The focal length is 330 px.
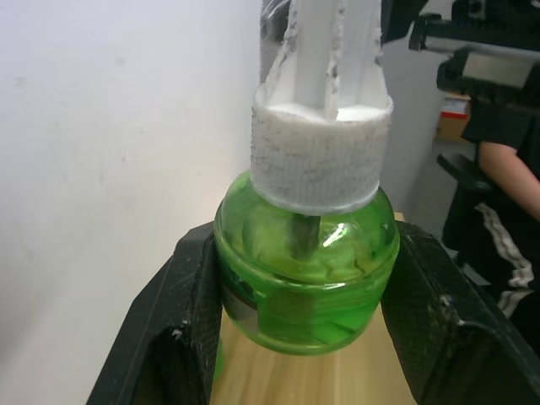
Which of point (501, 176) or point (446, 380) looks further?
point (501, 176)

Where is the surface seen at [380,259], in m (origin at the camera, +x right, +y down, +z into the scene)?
(0.023, 0.012, 0.068)

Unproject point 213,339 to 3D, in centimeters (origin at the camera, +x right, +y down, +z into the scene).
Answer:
(-1.1, 2.9, 6.9)

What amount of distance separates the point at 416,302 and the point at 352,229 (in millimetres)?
20

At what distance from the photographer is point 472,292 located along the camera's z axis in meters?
0.062

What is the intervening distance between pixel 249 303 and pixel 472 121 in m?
0.967

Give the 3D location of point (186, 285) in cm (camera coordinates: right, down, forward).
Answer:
(-1.5, 1.6, 6.3)

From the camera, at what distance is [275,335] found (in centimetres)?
7.3

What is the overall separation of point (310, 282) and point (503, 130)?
0.963 metres

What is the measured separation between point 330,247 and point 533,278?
0.920 meters

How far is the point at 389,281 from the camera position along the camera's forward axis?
7.8 cm

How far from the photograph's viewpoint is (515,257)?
0.785m

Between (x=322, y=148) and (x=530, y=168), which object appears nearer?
(x=322, y=148)

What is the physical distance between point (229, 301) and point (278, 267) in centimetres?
1.9

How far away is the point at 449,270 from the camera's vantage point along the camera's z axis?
0.215ft

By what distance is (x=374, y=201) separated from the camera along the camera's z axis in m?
0.068

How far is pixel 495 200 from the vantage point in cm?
86.1

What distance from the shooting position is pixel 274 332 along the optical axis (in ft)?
0.239

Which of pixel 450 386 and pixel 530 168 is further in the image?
pixel 530 168

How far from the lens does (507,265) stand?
80.4cm
